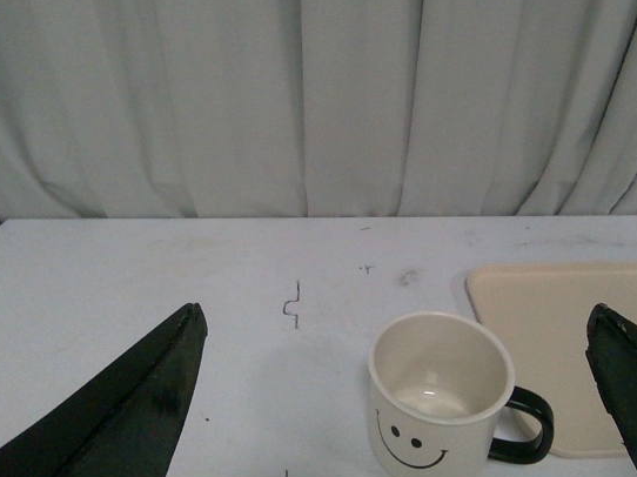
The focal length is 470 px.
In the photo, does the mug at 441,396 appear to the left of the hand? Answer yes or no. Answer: no
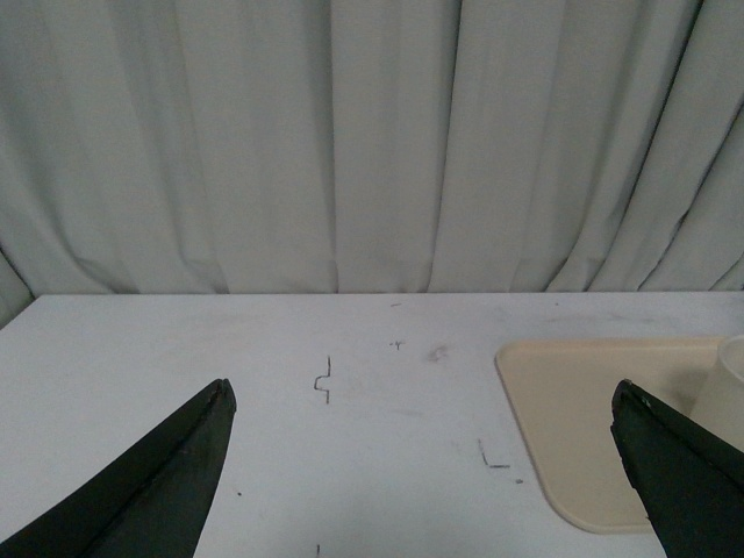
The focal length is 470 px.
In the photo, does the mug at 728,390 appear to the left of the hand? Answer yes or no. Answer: no
